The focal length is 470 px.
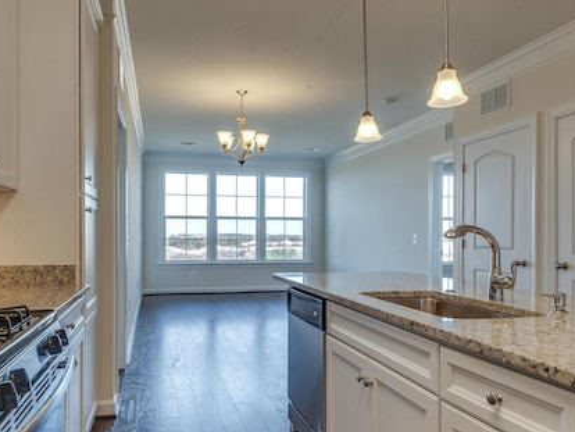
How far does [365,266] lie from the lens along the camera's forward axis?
7.63 meters

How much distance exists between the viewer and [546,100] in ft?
12.2

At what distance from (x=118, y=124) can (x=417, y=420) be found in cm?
293

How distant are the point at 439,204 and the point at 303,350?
13.0ft

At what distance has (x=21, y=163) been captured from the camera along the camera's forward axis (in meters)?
2.15

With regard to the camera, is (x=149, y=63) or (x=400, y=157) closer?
(x=149, y=63)

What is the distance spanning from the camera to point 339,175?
8.67 meters

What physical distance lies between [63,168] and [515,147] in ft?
11.3

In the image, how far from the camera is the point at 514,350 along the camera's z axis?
3.44 ft

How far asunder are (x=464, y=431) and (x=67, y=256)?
1814 mm

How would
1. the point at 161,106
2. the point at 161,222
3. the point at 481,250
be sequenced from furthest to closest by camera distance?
the point at 161,222
the point at 161,106
the point at 481,250

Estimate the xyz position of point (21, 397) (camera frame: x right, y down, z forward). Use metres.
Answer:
(-0.65, 0.44, 1.12)

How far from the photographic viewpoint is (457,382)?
1.25 meters

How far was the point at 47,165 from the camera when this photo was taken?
2.18 m

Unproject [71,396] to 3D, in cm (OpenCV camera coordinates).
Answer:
(-89, 75, 190)

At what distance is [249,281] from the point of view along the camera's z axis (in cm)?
889

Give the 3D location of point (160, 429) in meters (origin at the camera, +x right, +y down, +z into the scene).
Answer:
(-0.74, 1.25, 2.69)

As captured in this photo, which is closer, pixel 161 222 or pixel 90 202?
pixel 90 202

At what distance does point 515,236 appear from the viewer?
3.97 meters

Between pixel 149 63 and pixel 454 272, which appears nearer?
pixel 149 63

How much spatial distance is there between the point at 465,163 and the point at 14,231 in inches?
153

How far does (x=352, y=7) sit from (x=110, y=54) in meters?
1.53

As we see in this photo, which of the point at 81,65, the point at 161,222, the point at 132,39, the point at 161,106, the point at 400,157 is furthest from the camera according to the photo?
the point at 161,222
